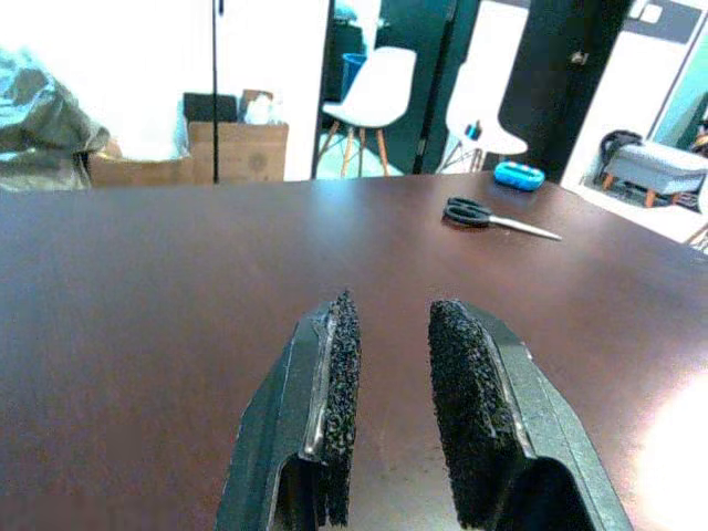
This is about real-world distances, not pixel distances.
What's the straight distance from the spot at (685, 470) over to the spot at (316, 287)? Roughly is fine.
The straight-line distance between the spot at (685, 470) and the spot at (316, 287) is 254 millimeters.

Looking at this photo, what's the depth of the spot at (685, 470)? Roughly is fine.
The estimated depth of the spot at (685, 470) from the camera is 246 millimeters.

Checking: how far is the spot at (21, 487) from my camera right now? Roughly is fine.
Along the camera's viewing axis, the spot at (21, 487) is 185 millimeters out.

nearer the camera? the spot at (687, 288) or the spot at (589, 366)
Comparing how far the spot at (687, 288) and the spot at (589, 366) are from the camera, the nearer is the spot at (589, 366).

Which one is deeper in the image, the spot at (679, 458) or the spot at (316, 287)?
Ranking the spot at (316, 287) and the spot at (679, 458) by depth, the farther comes out as the spot at (316, 287).

